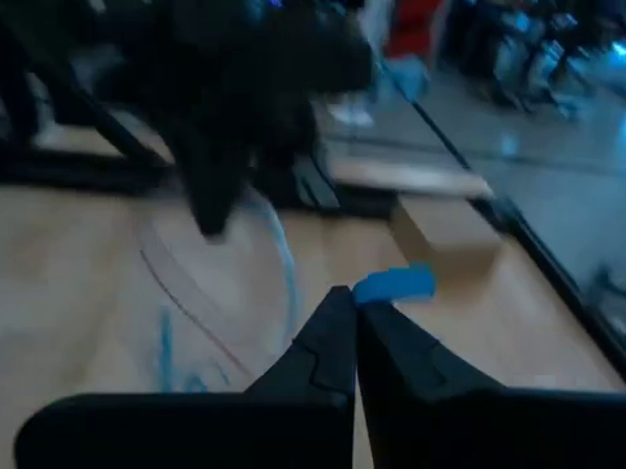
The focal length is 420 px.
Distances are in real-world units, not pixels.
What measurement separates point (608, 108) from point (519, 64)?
4.098 feet

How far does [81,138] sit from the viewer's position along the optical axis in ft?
2.072

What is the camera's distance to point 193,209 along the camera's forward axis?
241 millimetres

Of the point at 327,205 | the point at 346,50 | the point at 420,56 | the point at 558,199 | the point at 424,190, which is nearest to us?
the point at 346,50

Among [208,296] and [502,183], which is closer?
[208,296]

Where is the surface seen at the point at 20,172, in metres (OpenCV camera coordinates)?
(-0.375, -0.079, 0.534)

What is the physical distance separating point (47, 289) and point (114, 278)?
6.0 centimetres

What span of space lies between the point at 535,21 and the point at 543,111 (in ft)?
2.857

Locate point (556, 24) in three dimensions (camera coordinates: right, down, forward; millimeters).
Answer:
(2369, -2053, 4116)

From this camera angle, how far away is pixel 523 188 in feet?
8.993

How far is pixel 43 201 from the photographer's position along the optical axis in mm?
518

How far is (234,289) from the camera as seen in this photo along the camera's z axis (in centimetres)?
45.1

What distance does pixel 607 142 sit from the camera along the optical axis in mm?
3814

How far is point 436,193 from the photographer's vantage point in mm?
685

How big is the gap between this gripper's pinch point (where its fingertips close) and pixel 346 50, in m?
0.112

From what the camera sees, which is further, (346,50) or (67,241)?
(67,241)

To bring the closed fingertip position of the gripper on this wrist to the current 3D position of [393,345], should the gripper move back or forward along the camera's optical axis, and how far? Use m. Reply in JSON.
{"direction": "back", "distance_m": 0.036}

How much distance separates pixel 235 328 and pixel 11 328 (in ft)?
0.635

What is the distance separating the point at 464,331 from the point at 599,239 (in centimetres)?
236.4

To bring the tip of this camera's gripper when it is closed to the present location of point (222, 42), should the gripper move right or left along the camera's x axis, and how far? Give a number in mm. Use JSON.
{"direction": "left", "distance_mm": 46}

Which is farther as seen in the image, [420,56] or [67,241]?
[420,56]

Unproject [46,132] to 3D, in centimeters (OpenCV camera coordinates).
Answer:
(-40.3, -15.5, 63.2)

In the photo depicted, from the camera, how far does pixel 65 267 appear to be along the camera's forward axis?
1.424 feet

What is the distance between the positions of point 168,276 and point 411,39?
161.14 inches

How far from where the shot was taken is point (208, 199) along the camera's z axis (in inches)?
9.16

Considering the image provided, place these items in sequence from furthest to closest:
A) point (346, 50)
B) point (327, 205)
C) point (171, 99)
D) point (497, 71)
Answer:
point (497, 71), point (327, 205), point (171, 99), point (346, 50)

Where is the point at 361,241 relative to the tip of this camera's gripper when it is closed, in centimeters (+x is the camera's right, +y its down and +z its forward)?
(5.5, -0.9, 45.7)
